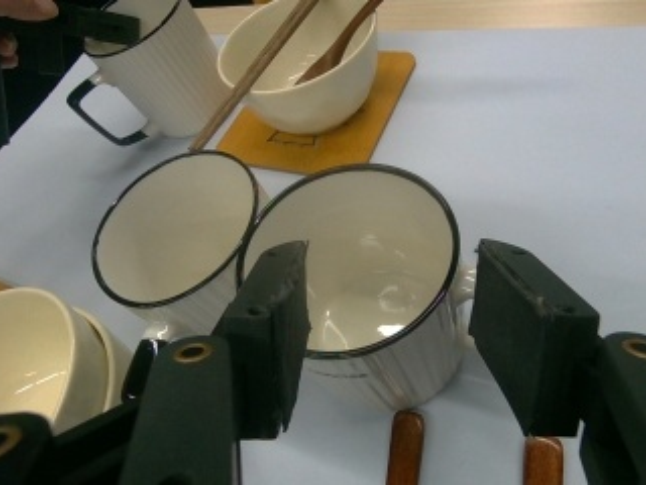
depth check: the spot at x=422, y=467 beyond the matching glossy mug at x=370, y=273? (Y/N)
N
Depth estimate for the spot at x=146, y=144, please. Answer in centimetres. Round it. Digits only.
42
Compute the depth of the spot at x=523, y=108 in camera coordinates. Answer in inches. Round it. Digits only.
12
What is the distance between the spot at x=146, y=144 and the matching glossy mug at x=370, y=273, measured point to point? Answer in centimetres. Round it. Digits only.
28
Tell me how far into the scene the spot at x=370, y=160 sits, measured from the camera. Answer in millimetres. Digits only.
324
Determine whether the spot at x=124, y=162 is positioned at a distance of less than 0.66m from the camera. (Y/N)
Y
